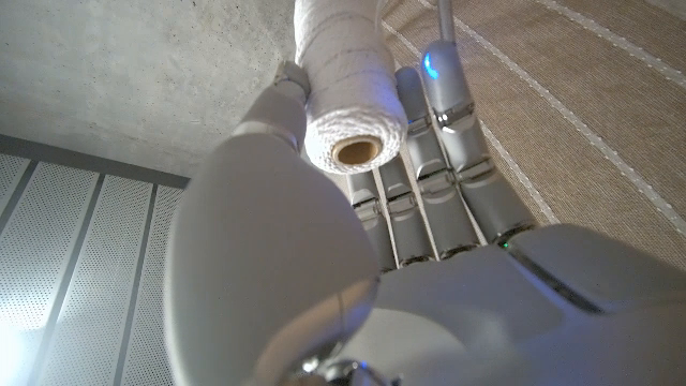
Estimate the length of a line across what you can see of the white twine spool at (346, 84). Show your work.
True size ≈ 4.1 cm
Edge pixels: (311, 88), (394, 79)
Size in the image = √((394 - 311)² + (88 - 79)²) = 83 px
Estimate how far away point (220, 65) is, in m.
0.899
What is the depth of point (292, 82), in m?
0.106
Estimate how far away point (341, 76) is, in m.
0.107
